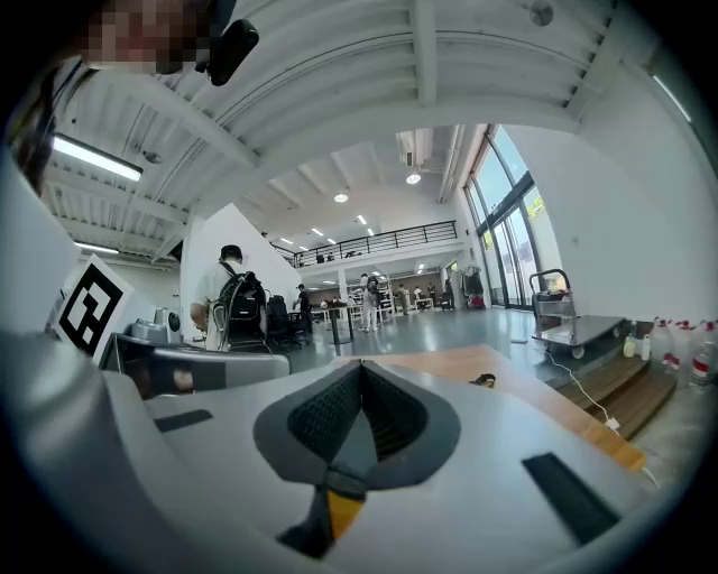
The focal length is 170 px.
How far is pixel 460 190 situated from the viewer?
16.915 feet

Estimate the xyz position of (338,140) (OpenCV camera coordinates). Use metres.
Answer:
(-0.244, -1.345, 1.350)

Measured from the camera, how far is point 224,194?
1.735m

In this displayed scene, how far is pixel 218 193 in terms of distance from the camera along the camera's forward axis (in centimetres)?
173.7

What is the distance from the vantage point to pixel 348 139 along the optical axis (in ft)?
4.407

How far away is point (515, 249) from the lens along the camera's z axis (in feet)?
10.573

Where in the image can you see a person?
(230,297)

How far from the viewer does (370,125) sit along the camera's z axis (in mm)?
1245

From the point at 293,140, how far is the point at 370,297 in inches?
141.01

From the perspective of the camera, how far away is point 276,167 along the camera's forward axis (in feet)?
4.963

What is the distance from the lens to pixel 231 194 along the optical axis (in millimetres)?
1726

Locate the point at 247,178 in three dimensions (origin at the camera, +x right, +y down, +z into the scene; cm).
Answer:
(-137.7, -120.2, 159.5)

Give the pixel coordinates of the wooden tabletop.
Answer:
(450,362)
